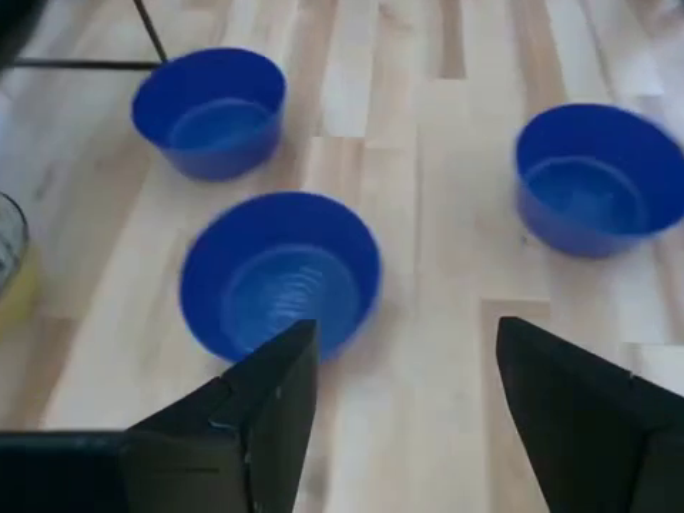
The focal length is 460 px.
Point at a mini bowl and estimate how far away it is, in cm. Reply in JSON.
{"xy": [284, 257], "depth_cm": 32.4}
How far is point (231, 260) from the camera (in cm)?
31.0
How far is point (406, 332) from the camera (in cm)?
30.0
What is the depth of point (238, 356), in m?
0.274
